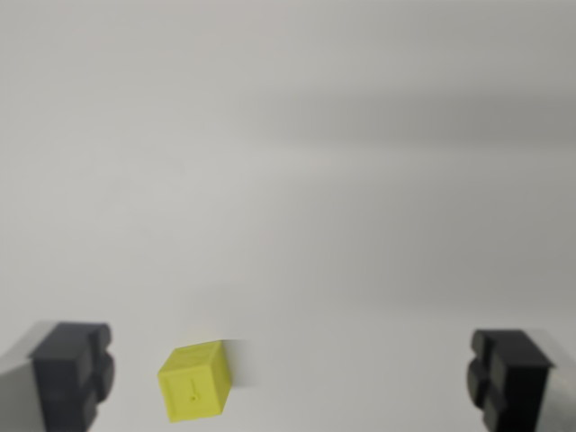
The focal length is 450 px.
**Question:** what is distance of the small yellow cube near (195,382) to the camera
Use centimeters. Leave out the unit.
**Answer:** 45.0

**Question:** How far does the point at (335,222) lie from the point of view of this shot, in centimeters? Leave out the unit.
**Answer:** 46.9

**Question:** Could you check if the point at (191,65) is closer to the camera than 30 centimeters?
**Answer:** No.

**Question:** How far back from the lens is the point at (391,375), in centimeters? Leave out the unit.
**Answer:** 49.6

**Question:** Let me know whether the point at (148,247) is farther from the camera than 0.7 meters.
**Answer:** No.

